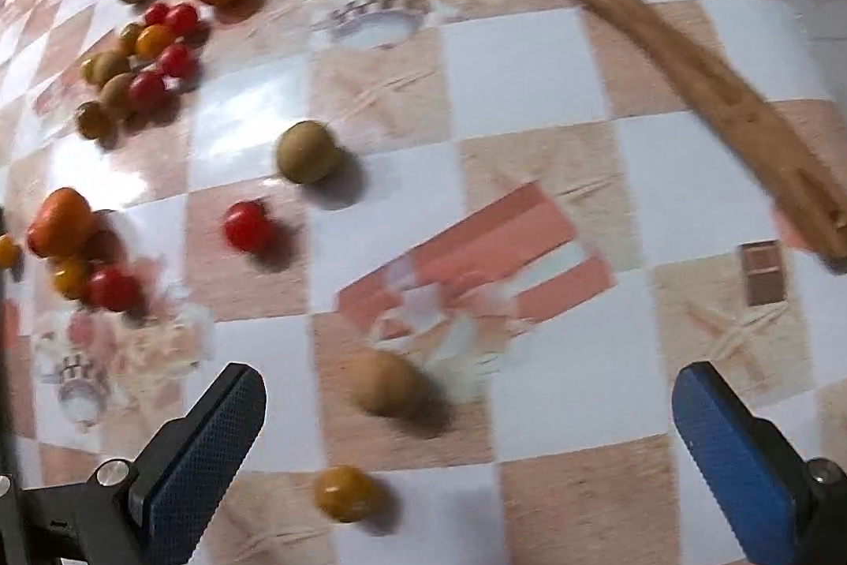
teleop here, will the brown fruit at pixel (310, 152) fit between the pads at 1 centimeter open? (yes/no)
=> no
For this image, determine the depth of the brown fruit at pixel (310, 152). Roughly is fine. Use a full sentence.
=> The camera sees the brown fruit at pixel (310, 152) at a depth of 18 centimeters.
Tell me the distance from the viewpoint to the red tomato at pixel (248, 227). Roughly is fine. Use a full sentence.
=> Seen from the camera, the red tomato at pixel (248, 227) lies at a depth of 18 centimeters.
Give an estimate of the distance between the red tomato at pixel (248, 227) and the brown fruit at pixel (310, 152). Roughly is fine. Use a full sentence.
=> As the crow flies, the red tomato at pixel (248, 227) to the brown fruit at pixel (310, 152) is 4 centimeters.
